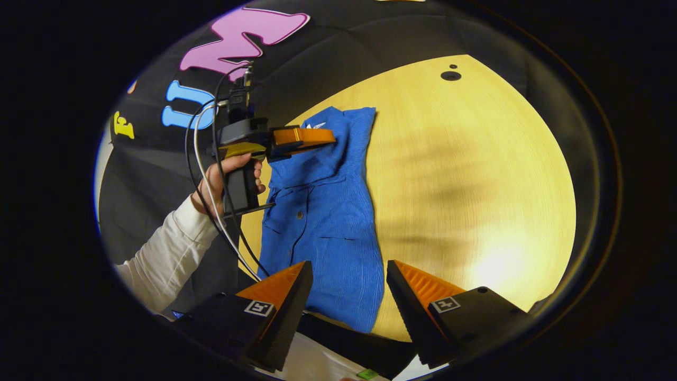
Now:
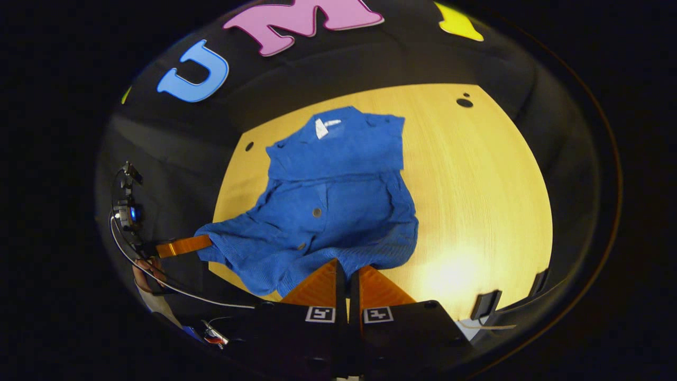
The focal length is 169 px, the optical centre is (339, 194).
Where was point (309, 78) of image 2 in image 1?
[288, 88]
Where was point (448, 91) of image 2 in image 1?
[432, 67]
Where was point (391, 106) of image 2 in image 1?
[369, 98]
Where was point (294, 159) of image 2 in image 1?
[287, 167]
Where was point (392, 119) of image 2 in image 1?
[365, 112]
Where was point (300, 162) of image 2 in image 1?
[292, 169]
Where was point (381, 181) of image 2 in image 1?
[346, 181]
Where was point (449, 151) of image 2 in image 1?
[426, 137]
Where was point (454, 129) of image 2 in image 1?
[434, 109]
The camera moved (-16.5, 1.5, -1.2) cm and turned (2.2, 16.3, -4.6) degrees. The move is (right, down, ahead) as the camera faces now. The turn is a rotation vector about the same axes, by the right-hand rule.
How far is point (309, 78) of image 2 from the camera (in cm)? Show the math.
Same point in image 1: (288, 88)
Lens distortion: too large to triangulate
Estimated depth: about 41.6 cm
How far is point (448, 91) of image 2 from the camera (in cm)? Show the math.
Same point in image 1: (432, 67)
Lens distortion: too large to triangulate
Estimated depth: about 37.0 cm
